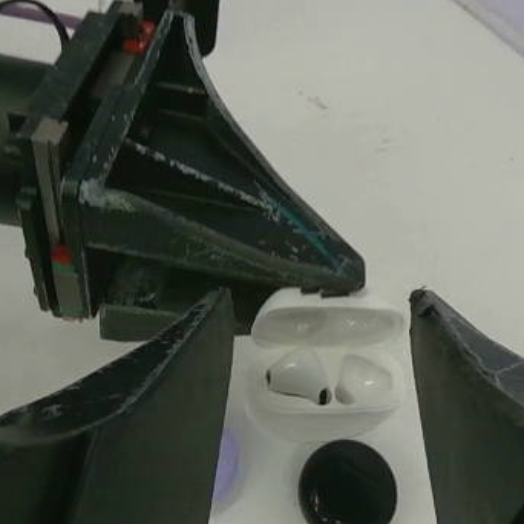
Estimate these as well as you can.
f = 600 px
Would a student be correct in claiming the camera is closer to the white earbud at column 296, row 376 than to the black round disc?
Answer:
yes
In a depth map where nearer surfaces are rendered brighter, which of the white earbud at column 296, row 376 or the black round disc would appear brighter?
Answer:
the white earbud
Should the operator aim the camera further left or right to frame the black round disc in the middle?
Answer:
right
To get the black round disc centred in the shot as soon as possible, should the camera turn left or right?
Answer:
right
